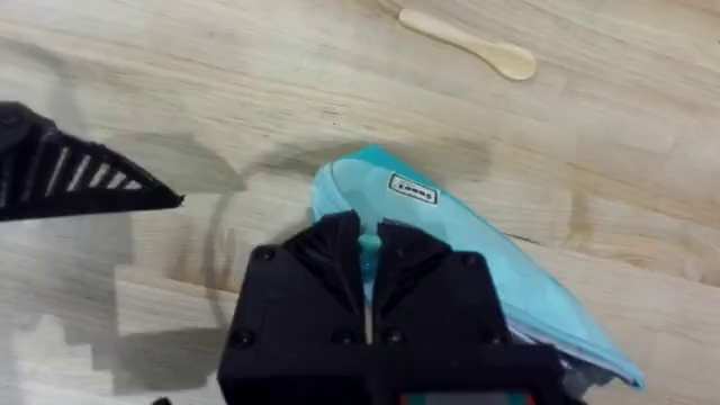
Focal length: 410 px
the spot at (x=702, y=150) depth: 0.329 m
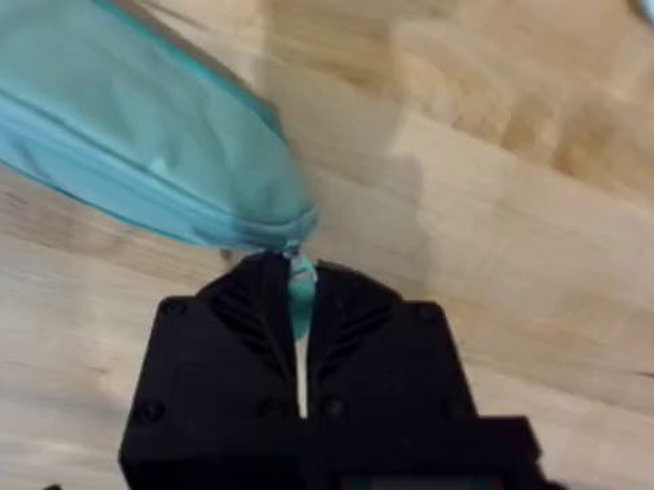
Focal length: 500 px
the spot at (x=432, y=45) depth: 0.245 m
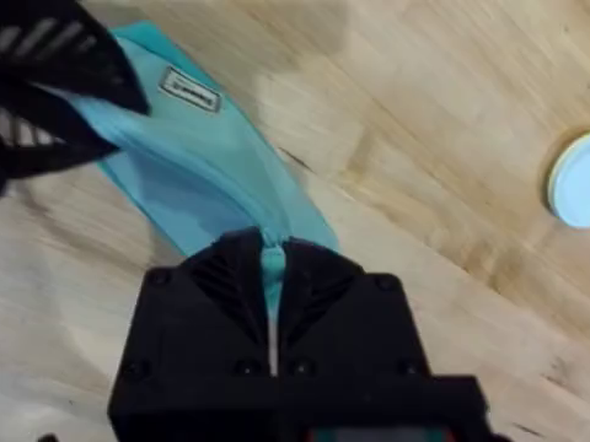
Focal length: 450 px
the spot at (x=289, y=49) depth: 0.289 m
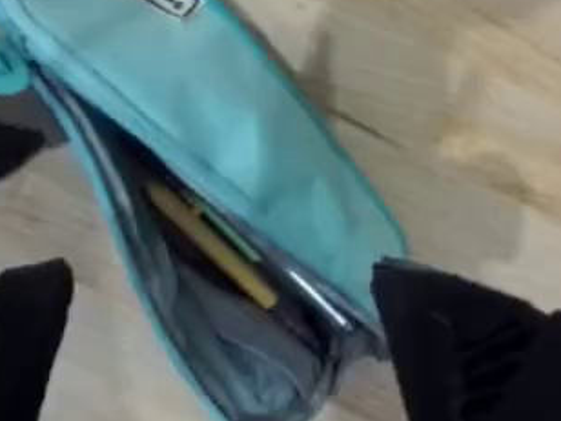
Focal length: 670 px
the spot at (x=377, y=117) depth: 0.313 m
